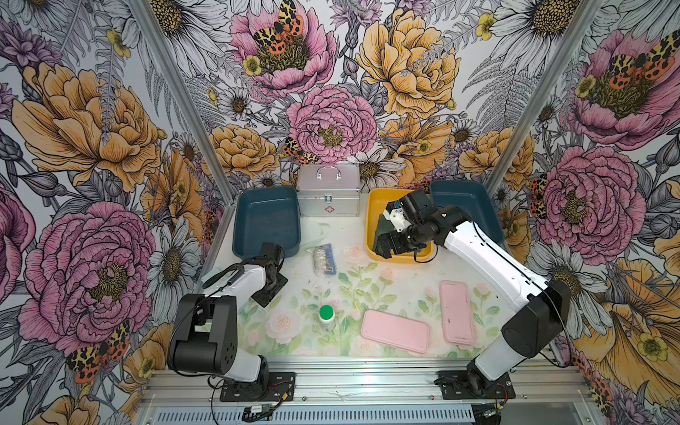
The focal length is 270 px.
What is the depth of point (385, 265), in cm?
101.1
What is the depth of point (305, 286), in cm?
95.7
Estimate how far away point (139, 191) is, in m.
0.730
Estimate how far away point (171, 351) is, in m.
0.442
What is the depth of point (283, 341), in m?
0.838
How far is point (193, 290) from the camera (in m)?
0.991
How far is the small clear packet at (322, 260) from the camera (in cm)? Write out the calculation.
Edges: (318, 245), (327, 275)
Actual size ≈ 12.1 cm
Size in the image = √((327 - 318)² + (275 - 245)²) = 31 px
Depth = focal length · actual size / size in the image = 270 · 12.1 / 31 = 105.4 cm
